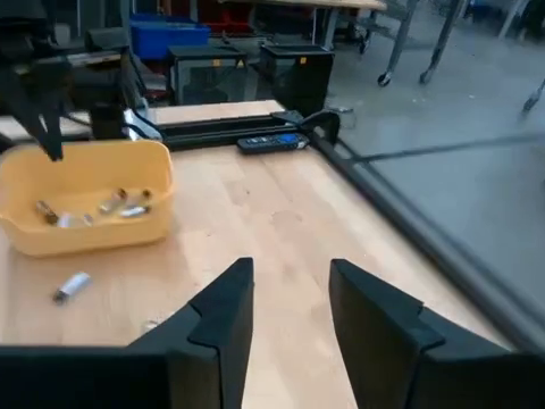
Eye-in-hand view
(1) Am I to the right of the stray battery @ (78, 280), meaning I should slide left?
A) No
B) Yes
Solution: B
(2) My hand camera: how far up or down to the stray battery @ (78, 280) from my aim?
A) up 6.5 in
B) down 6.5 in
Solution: B
